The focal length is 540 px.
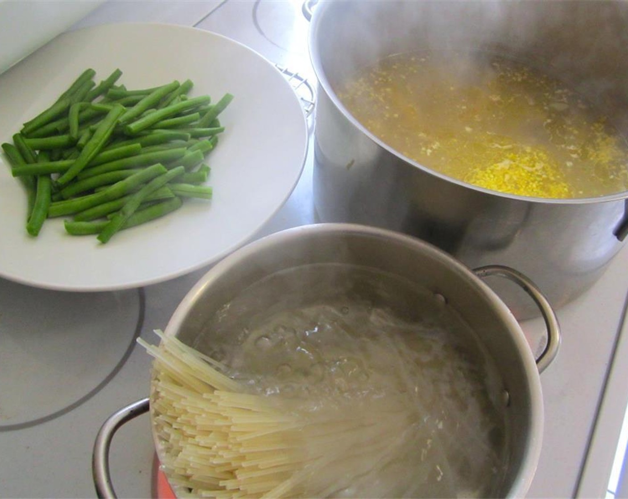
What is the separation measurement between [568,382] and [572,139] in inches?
13.9

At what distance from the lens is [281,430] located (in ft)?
1.48

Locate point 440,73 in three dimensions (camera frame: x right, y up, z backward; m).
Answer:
(0.20, 0.27, -0.83)

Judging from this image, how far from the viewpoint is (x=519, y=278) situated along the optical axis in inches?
20.1

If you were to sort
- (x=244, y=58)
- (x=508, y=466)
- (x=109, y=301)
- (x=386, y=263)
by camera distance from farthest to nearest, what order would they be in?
(x=244, y=58) → (x=109, y=301) → (x=386, y=263) → (x=508, y=466)

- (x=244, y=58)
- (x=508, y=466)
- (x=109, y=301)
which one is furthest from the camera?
(x=244, y=58)

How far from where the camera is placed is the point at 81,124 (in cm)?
69

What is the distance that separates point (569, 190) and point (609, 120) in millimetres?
221

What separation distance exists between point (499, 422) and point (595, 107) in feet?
1.89

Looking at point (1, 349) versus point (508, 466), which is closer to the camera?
point (508, 466)

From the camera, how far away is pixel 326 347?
0.53m

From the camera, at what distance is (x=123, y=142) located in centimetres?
67

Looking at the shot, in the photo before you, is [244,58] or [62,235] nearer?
[62,235]

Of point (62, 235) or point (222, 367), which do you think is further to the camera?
point (62, 235)

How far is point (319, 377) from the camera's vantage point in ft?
1.67

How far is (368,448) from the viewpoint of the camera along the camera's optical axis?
0.47 m

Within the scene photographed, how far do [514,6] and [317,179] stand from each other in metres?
0.46

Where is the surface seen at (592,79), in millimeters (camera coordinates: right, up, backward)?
(429, 262, -825)

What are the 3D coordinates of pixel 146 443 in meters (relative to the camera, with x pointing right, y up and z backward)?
(-0.17, -0.20, -0.55)

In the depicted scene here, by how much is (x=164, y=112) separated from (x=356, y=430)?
1.51 feet

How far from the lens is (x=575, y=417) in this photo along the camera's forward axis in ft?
1.92

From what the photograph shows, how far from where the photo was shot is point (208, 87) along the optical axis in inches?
29.7

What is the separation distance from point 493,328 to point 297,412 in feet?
0.62
